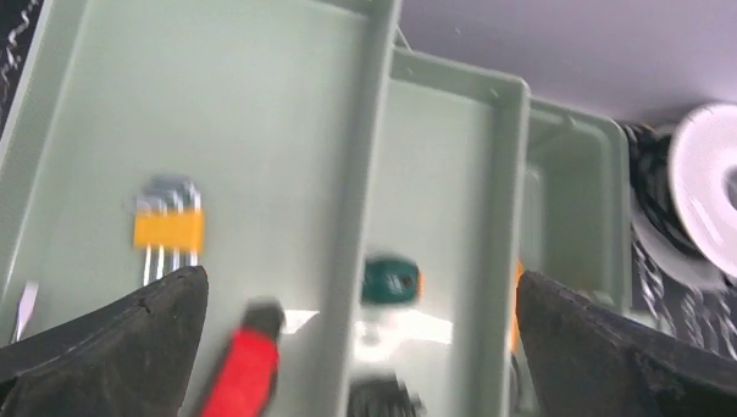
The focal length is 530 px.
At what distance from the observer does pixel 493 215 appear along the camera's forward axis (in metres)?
0.38

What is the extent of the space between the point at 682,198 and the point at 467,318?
0.32 m

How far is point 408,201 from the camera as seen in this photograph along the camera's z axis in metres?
0.38

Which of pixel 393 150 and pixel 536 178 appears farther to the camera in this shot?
pixel 536 178

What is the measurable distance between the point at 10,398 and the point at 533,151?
512mm

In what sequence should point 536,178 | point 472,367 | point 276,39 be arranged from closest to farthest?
point 276,39, point 472,367, point 536,178

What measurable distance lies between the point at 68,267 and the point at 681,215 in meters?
0.54

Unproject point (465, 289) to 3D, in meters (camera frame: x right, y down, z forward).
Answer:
(0.068, 0.057, 0.370)

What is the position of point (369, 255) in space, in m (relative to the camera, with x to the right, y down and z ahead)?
(0.001, 0.032, 0.357)

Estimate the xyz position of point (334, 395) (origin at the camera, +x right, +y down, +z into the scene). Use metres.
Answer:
(-0.015, 0.087, 0.244)

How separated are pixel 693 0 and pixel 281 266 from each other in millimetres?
387

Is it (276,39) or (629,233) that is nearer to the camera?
(276,39)

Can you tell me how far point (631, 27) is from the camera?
45.8cm

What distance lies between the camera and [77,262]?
0.835 ft

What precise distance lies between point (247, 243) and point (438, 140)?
0.579ft

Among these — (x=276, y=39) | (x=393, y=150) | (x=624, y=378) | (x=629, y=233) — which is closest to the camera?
(x=624, y=378)

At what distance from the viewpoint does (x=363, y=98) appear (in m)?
0.30

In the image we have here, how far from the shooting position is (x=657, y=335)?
9.6 centimetres

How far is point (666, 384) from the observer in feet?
0.25

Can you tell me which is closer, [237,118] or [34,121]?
[34,121]

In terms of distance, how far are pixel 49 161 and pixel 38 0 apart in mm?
293

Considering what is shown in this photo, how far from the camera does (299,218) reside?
0.29 meters

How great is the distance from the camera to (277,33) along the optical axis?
30.9cm
